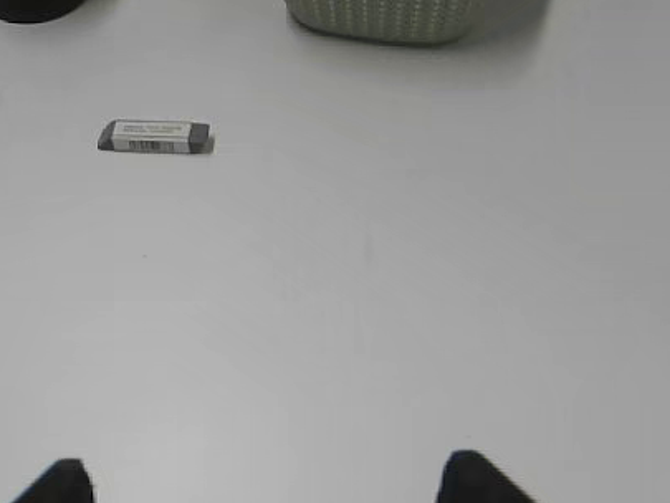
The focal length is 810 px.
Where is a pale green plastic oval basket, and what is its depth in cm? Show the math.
Location: (378, 12)
Edges: (291, 14), (478, 14)
Apparent size = 478 − 291 = 187 px
Actual size ≈ 11.1 cm
Distance = focal length × actual size / apparent size = 810 × 11.1 / 187 = 48.1 cm
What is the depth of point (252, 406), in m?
0.38
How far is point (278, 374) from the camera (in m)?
0.38
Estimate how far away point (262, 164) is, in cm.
45.3
